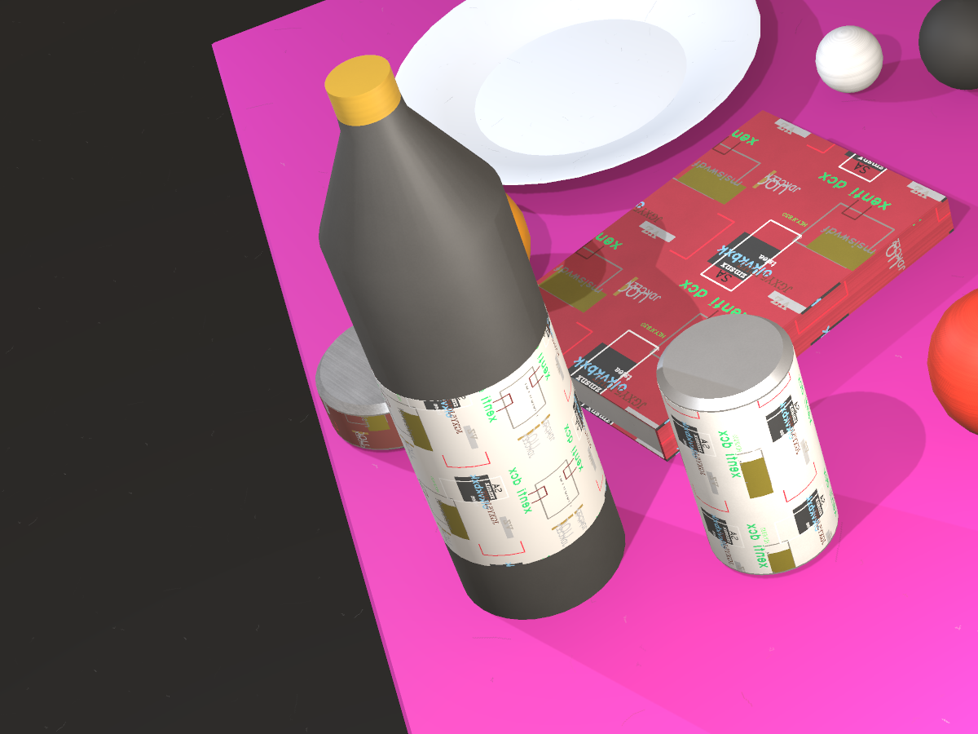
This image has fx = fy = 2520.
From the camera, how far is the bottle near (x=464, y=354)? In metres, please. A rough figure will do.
1.2
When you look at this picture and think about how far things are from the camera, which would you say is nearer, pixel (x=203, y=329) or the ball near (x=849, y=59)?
ball near (x=849, y=59)
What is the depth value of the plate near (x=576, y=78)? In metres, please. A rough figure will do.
1.6
